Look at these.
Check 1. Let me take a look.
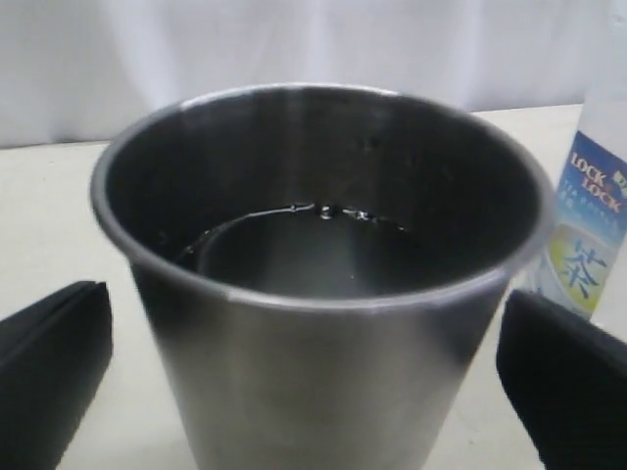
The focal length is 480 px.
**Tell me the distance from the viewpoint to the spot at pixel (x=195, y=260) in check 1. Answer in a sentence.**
The distance between the lens and the spot at pixel (x=195, y=260) in check 1 is 13.3 cm.

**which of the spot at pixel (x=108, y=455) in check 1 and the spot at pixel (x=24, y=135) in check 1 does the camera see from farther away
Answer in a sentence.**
Of the spot at pixel (x=108, y=455) in check 1 and the spot at pixel (x=24, y=135) in check 1, the more remote from the camera is the spot at pixel (x=24, y=135) in check 1.

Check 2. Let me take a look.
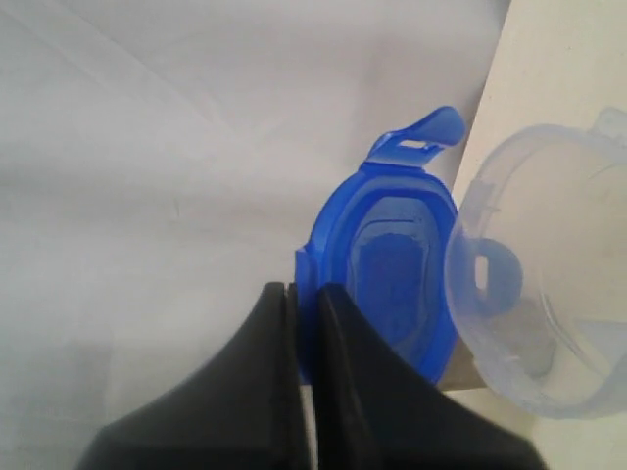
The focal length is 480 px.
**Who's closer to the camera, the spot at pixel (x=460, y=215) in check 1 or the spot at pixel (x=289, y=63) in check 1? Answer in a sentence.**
Of the spot at pixel (x=460, y=215) in check 1 and the spot at pixel (x=289, y=63) in check 1, the camera is closer to the spot at pixel (x=460, y=215) in check 1.

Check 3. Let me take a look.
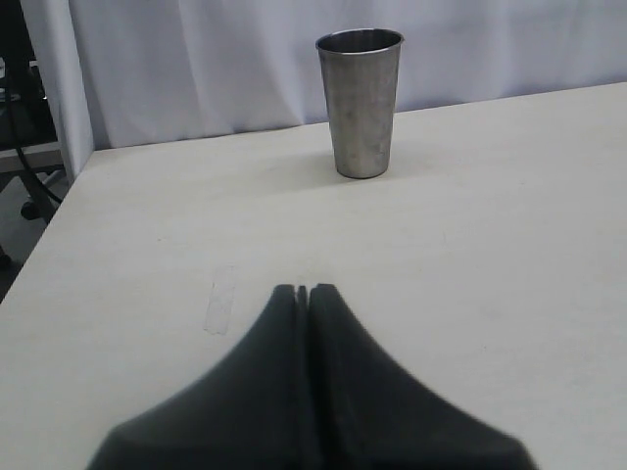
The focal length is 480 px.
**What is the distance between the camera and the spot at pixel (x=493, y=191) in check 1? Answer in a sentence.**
In camera coordinates, the spot at pixel (x=493, y=191) in check 1 has a depth of 11.1 cm.

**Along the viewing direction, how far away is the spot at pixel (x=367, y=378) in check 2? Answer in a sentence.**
The range from the camera to the spot at pixel (x=367, y=378) in check 2 is 7.5 cm.

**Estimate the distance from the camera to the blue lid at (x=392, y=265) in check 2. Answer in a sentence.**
Measured from the camera, the blue lid at (x=392, y=265) in check 2 is 15.6 cm away.

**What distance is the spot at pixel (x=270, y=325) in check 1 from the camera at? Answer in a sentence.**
Seen from the camera, the spot at pixel (x=270, y=325) in check 1 lies at a depth of 6.7 cm.

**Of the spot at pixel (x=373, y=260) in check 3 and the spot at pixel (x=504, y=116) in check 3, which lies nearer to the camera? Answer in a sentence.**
Of the spot at pixel (x=504, y=116) in check 3 and the spot at pixel (x=373, y=260) in check 3, the one nearer the lens is the spot at pixel (x=373, y=260) in check 3.

